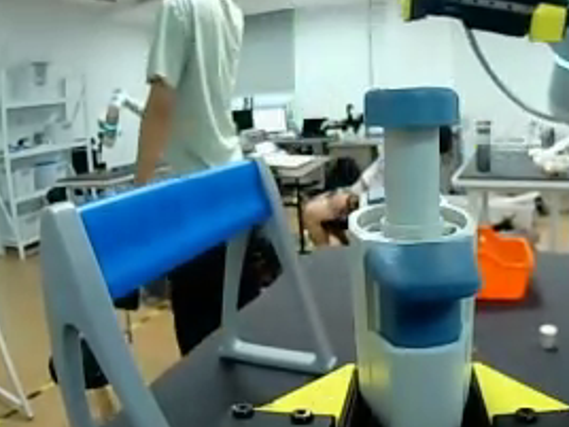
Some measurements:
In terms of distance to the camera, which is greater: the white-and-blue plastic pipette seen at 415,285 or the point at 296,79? The farther one is the point at 296,79.
